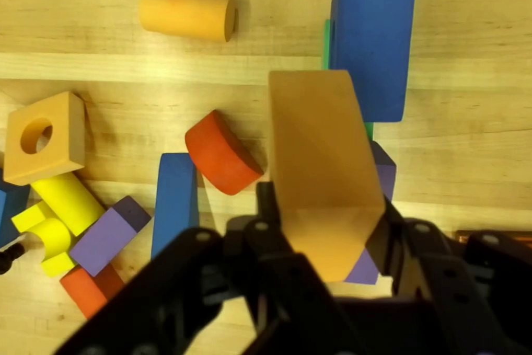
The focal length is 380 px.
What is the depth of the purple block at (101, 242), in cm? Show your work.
Actual size ~ 8.5 cm
Opposite edges: (80, 265), (138, 204)
Apparent size = sqrt((138 - 80)**2 + (265 - 204)**2) = 84 px
Depth = focal length * actual size / apparent size = 380 * 8.5 / 84 = 38.5 cm
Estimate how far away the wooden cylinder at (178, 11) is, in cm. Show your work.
Actual size ~ 8.0 cm
Opposite edges: (139, 7), (235, 19)
Apparent size = sqrt((235 - 139)**2 + (19 - 7)**2) = 97 px
Depth = focal length * actual size / apparent size = 380 * 8.0 / 97 = 31.3 cm
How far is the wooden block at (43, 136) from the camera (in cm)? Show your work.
Actual size ~ 7.7 cm
Opposite edges: (43, 99), (44, 178)
Apparent size = sqrt((44 - 43)**2 + (178 - 99)**2) = 79 px
Depth = focal length * actual size / apparent size = 380 * 7.7 / 79 = 37.0 cm
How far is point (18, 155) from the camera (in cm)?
36.2
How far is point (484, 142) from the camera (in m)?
0.340
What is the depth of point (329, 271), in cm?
17.5
